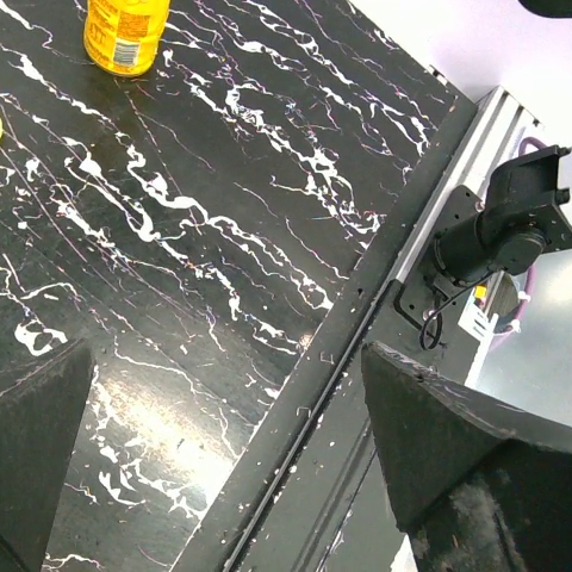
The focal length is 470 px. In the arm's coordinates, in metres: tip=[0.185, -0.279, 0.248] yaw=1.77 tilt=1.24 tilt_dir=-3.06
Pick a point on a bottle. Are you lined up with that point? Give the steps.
Bottle: pixel (123, 29)
Where the gripper would land, going straight down: (127, 414)
Offset right in the image: about -0.038 m
Offset up in the image: about 0.318 m
Image right, in the arm's axes = (cos(yaw), sin(yaw)) = (cos(1.77), sin(1.77)) = (-0.198, 0.980)
Image up, in the arm's axes = (-sin(yaw), cos(yaw)) = (-0.980, -0.198)
Move = offset right * image right + offset up * image up = -0.038 * (-0.198, 0.980) + 0.318 * (-0.980, -0.198) = (-0.304, -0.100) m
New position = tip + move = (0.185, -0.279) + (-0.304, -0.100) = (-0.119, -0.379) m
Distance to move = sqrt((-0.304)^2 + (-0.100)^2) = 0.320 m
Lined up (within 0.02 m)? 0.320 >= 0.02, so no
